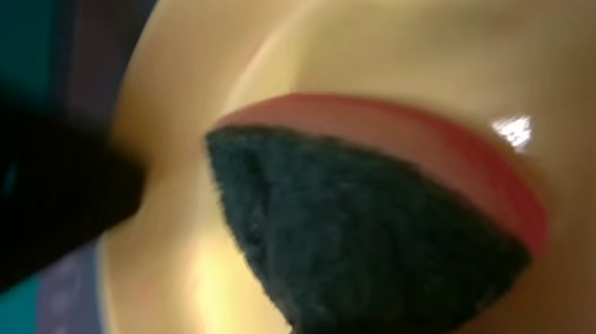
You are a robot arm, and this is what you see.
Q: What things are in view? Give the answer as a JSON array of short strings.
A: ["dark rough-textured piece with a pink-red layer", "pale yellowish plate", "black gripper finger"]
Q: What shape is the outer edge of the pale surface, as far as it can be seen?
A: Its visible outer edge is curved, like part of a circle.
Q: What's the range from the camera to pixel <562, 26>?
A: Estimated at 6.5 cm.
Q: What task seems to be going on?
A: Possibly wiping a plate with a sponge
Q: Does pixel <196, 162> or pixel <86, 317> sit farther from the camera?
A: Pixel <86, 317>.
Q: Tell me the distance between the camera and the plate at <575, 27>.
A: About 6.5 cm.
